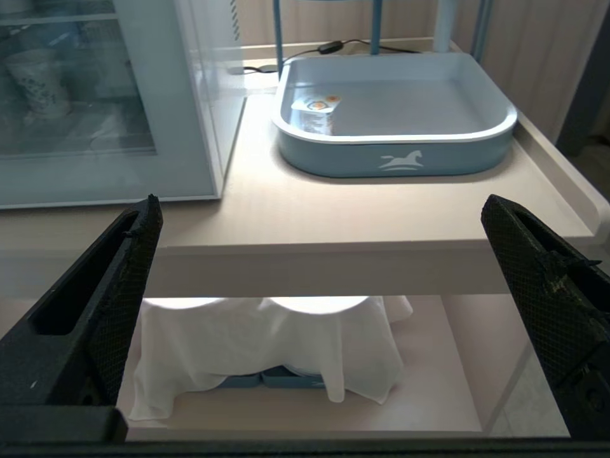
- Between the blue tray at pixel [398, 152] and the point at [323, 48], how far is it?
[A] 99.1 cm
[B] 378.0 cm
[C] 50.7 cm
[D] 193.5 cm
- C
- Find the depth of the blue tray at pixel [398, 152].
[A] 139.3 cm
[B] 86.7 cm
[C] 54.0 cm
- C
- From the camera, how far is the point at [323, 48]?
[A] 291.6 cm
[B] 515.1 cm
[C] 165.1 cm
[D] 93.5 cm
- D
